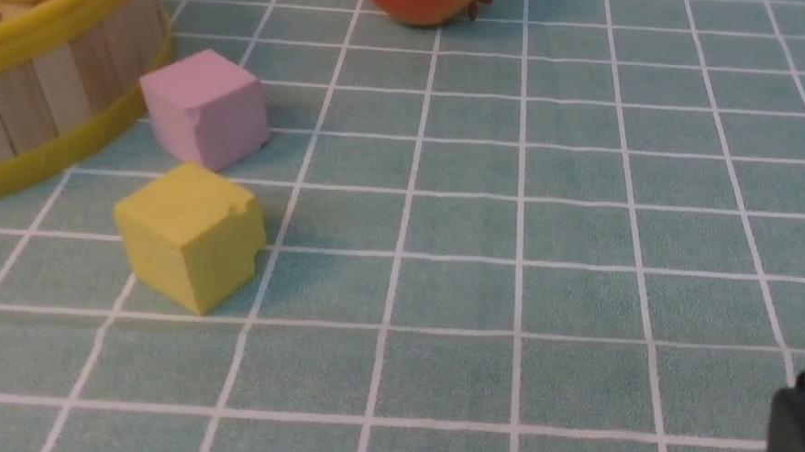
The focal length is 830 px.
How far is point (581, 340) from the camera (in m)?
0.305
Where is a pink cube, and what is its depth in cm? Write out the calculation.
Location: (204, 93)
Edge pixels: (186, 57), (231, 164)
Apparent size = √((231 − 186)² + (164 − 57)²) = 116 px
Actual size ≈ 5.0 cm
Distance from the camera = focal length × actual size / apparent size = 830 × 5.0 / 116 = 35.8 cm
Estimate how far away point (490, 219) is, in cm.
35.2
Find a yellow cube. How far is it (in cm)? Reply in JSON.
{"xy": [191, 227], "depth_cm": 28.8}
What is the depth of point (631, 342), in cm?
30.5
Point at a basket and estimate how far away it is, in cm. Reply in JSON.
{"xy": [16, 94], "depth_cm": 33.3}
